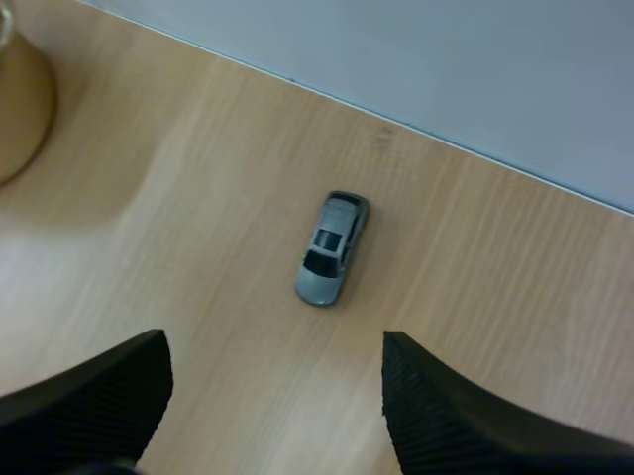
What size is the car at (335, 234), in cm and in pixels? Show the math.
Physical size ≈ 6.5 cm
Edges: (310, 304), (351, 193)
Size in the image = sqrt((351 - 310)^2 + (304 - 193)^2) = 118 px
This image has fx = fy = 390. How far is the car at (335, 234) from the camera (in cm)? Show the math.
Depth = focal length * physical size / size in the image = 390 * 6.5 / 118 = 21.5 cm
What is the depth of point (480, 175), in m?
0.217
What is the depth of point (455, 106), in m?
0.187
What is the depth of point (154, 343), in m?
0.104
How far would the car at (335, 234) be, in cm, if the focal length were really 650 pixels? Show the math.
Depth = focal length * physical size / size in the image = 650 * 6.5 / 118 = 35.8 cm
